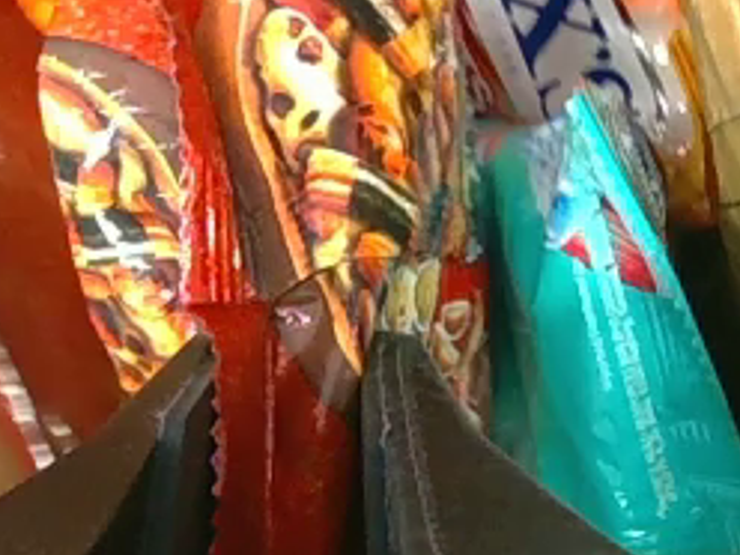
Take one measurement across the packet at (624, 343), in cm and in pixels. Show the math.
Actual span ≈ 3.2 cm
Edge pixels: (497, 388), (694, 319)
Apparent span = √((694 − 497)² + (388 − 319)²) = 209 px
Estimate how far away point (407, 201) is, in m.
0.15
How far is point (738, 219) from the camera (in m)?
0.16
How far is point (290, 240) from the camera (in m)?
0.14
